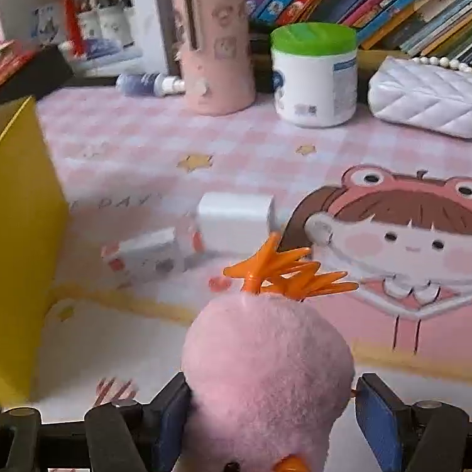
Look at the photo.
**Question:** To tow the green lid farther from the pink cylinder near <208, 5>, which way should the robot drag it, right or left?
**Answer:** Right

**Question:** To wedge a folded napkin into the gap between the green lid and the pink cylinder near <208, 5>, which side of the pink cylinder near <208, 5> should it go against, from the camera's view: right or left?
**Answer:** Right

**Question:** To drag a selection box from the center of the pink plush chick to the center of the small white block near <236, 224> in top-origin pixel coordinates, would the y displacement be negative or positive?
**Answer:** Negative

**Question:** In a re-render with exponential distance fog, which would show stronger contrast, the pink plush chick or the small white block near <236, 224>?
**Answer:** The pink plush chick

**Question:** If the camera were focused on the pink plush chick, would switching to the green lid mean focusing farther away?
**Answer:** Yes

